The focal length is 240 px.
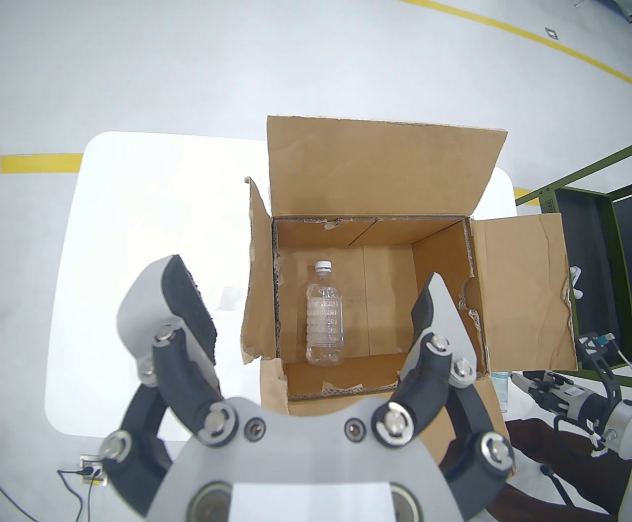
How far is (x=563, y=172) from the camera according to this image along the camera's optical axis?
4.617 ft

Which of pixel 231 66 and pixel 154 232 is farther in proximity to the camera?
pixel 231 66

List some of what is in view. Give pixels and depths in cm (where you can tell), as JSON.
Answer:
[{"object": "brown corrugated cardboard box", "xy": [384, 168], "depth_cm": 29.5}, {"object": "clear ribbed plastic bottle", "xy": [325, 320]}]

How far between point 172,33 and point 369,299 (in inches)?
69.09

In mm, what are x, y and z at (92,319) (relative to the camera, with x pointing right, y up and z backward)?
(-395, -103, -410)

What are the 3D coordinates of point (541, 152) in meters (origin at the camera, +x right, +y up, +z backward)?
(1.509, 0.712, -1.404)

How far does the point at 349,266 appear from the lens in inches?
19.10

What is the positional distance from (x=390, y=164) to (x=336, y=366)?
0.324 metres

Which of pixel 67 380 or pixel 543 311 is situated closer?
pixel 543 311

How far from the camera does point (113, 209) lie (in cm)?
44.5

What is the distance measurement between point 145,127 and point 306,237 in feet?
3.982

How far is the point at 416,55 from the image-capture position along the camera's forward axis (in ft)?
4.536

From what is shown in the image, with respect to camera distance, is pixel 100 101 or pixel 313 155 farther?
pixel 100 101

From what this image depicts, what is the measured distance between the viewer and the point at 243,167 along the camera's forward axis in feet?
1.620

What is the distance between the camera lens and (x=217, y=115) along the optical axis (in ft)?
3.773

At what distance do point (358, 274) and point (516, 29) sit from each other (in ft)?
8.735

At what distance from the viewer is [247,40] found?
124.3cm

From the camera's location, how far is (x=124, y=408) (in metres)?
0.394
